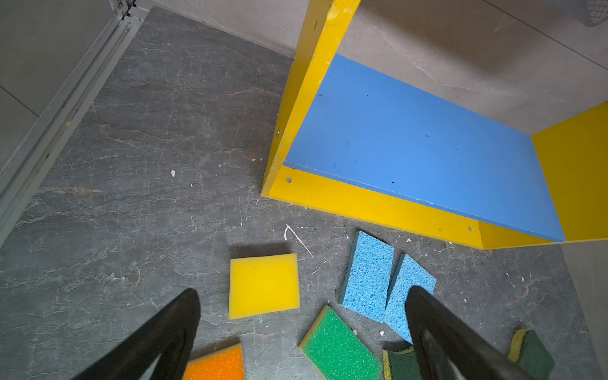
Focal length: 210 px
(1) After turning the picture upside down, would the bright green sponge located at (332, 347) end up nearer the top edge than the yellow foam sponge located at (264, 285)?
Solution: Yes.
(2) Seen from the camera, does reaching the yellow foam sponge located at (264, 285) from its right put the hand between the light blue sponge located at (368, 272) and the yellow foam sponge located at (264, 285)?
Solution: Yes.
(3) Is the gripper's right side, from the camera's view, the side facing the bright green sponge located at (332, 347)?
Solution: Yes.
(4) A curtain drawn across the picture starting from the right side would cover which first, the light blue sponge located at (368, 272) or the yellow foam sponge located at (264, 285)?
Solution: The light blue sponge.
